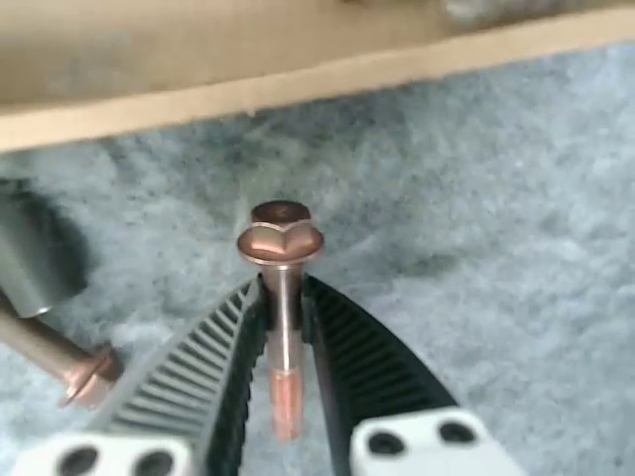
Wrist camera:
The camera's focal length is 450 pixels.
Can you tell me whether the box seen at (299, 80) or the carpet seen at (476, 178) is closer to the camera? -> the box
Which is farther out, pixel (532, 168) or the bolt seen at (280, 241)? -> pixel (532, 168)
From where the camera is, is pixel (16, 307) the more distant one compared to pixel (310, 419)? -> no
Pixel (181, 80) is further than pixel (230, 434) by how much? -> 3.3 centimeters
